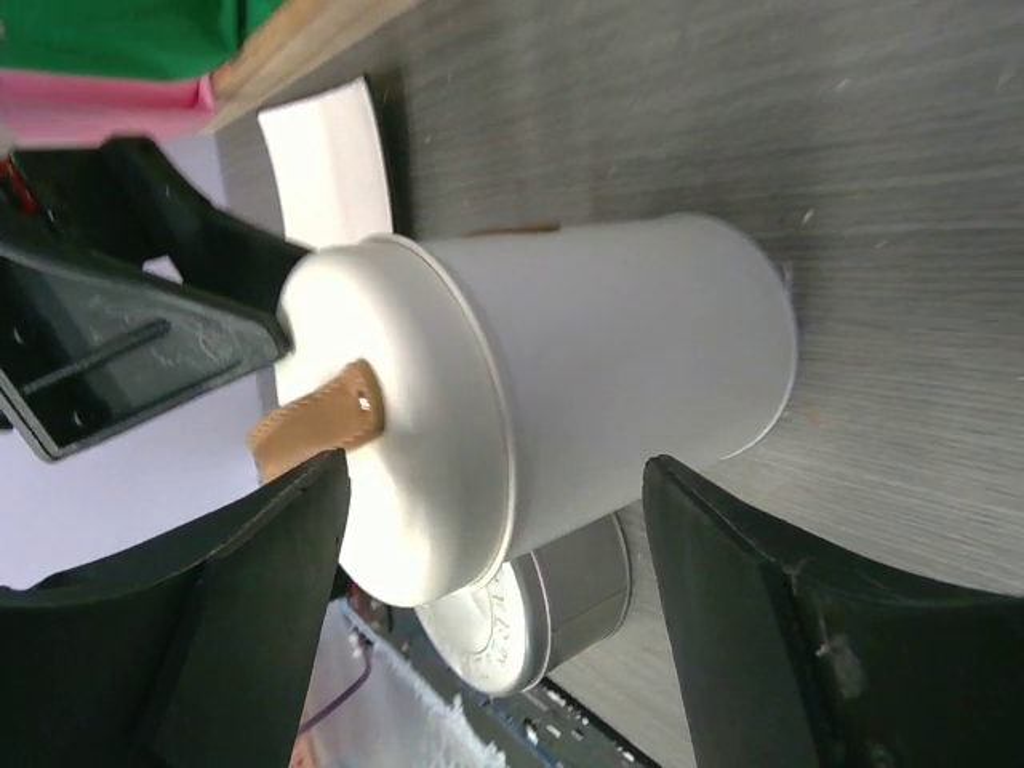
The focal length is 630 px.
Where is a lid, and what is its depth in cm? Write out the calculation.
Location: (428, 532)
Opposite edges: (335, 248), (464, 586)
Size in the image = sqrt((464 - 335)**2 + (586 - 248)**2) = 362 px
Actual size ~ 9.7 cm
Distance = focal length * actual size / size in the image = 630 * 9.7 / 362 = 16.9 cm
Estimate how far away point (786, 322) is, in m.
0.221
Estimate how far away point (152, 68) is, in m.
0.443
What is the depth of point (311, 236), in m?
0.534
